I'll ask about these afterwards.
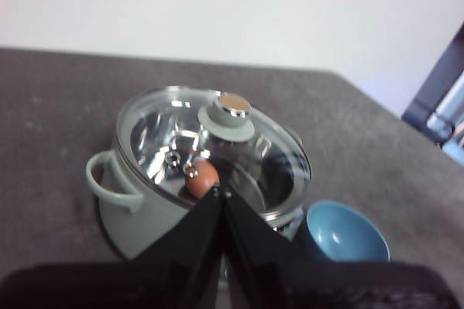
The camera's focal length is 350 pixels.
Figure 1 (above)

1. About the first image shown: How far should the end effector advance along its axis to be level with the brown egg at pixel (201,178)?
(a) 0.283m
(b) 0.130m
a
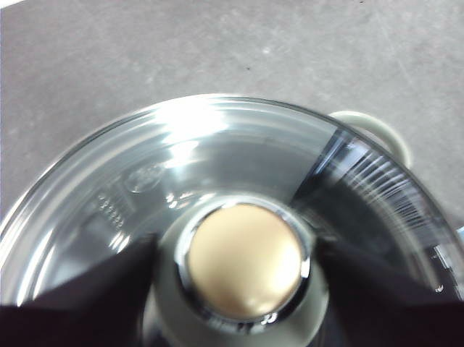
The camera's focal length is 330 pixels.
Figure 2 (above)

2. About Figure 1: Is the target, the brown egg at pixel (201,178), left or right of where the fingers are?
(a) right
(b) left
b
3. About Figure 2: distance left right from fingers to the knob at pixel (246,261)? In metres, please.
0.003m right
